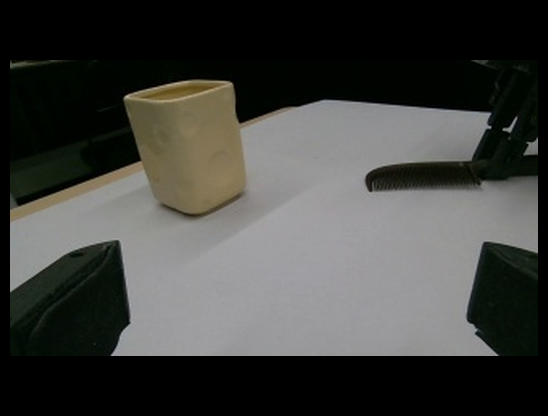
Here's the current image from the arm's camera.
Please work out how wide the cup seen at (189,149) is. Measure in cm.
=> 9.9 centimetres
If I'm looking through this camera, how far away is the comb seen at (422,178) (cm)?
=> 36.6 centimetres
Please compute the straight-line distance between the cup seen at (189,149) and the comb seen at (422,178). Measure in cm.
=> 23.9 centimetres
